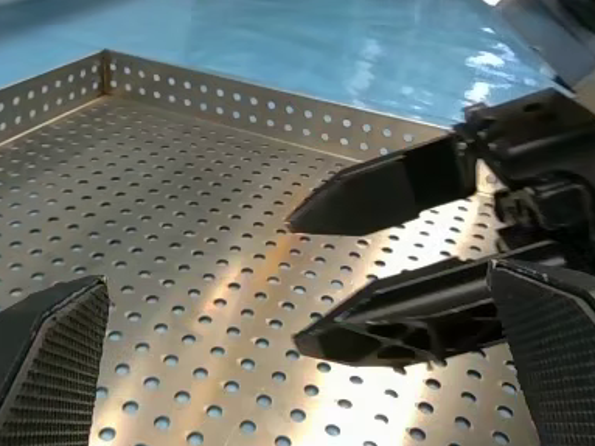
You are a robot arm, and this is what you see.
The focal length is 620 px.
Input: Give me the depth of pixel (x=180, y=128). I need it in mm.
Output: Approx. 468 mm
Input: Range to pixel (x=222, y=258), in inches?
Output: Approx. 13.0 in
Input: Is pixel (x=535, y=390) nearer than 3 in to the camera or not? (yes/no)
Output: No
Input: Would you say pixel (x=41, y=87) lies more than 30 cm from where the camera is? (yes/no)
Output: Yes
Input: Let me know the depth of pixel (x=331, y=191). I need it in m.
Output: Approx. 0.258 m
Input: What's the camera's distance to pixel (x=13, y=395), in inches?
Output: Approx. 2.6 in
